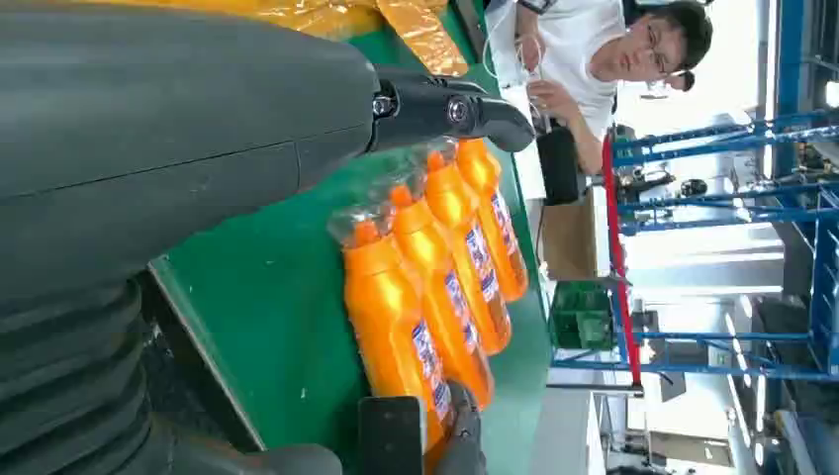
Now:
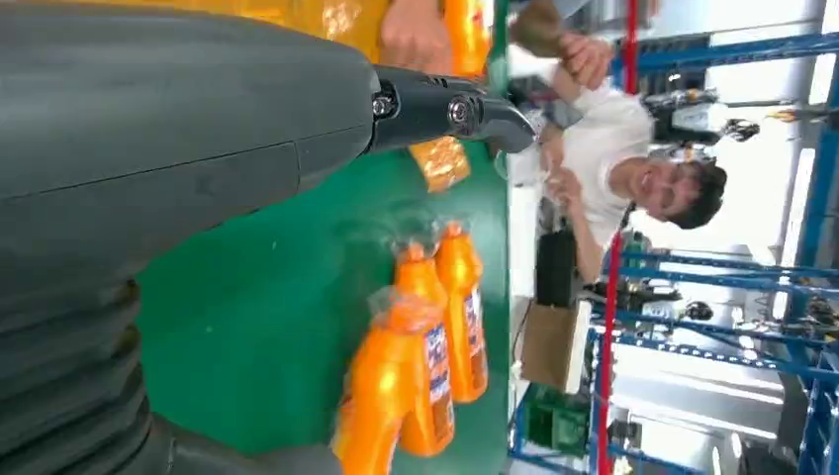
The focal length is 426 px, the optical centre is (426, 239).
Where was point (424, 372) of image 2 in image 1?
[473, 273]
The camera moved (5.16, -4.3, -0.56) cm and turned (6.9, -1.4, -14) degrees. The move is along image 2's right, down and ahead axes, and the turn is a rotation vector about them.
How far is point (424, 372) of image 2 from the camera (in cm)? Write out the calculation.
In image 1: (473, 273)
Lens distortion: small
Without the rotation = (473, 273) rotated by (-6.9, 1.4, 14) degrees = (468, 337)
Disparity in x = 468 - 424 = 44 px
Pixels from centre = 468 - 426 = 42 px
Depth = (focal length · move right - pixels from centre · move ahead) / disparity = (426 · 5.16 - 42 · (-0.56)) / 44 = (2198.16 - (-23.52)) / 44 = 2221.68 / 44 = 50.5 cm
